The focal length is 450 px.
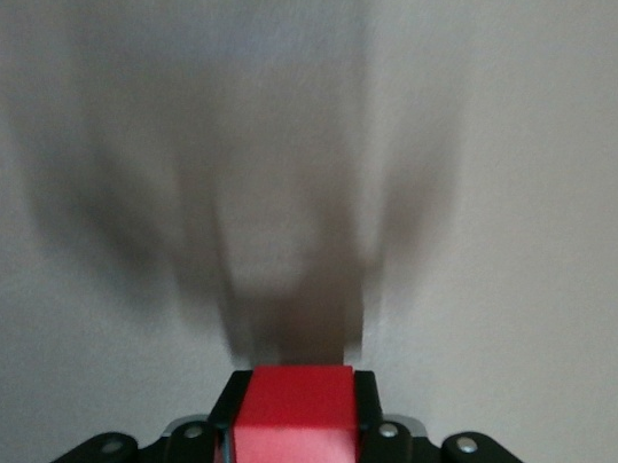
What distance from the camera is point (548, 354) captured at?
6.57 inches

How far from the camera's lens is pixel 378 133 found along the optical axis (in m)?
0.141

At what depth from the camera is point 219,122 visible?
13.9cm

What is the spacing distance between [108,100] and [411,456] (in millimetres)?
130

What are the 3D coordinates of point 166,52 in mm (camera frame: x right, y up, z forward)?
(-41, 52, 132)

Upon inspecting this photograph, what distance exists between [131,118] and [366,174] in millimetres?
74

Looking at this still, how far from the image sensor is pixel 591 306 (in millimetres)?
160

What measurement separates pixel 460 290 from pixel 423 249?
0.072 feet

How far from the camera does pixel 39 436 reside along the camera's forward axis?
0.177m

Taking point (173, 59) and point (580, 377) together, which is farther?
point (580, 377)

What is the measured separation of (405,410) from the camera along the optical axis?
0.572 feet

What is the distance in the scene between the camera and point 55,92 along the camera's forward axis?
0.441ft

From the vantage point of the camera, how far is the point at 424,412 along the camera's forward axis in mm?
175

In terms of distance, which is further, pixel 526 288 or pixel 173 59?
pixel 526 288

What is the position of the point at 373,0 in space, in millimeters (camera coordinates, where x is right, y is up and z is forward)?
(18, 66, 128)

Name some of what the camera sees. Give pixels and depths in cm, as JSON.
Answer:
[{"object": "red cube", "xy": [297, 440], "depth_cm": 11.6}]

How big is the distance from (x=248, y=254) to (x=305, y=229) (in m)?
0.022

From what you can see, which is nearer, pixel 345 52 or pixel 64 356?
pixel 345 52
